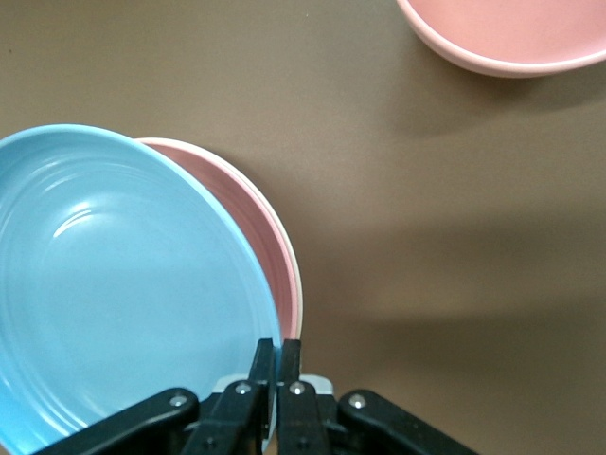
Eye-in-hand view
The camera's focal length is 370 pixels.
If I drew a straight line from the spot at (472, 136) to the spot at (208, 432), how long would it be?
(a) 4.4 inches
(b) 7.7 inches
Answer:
b
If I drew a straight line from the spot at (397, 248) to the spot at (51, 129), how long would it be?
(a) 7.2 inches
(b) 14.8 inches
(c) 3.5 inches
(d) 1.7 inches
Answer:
a
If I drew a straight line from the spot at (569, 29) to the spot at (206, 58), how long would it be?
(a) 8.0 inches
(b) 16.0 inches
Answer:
a
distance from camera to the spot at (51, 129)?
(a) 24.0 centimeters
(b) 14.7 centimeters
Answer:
b
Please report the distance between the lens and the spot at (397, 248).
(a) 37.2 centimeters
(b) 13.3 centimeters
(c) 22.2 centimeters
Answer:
c
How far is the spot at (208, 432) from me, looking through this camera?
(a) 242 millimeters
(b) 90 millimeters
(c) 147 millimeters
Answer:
b
